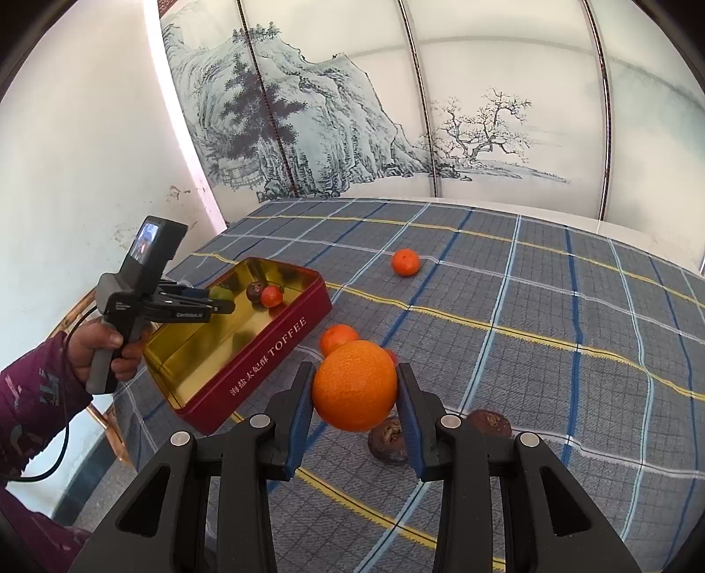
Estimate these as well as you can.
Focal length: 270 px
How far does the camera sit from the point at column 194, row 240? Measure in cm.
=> Roughly 114.3 centimetres.
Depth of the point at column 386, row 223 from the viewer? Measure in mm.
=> I'd say 527 millimetres.
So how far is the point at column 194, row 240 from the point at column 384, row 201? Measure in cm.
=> Close to 99.2 centimetres.
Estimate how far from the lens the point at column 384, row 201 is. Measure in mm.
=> It's 638 millimetres away.
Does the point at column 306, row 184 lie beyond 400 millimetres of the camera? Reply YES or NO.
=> YES
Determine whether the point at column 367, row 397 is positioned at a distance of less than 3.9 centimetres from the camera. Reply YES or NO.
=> NO
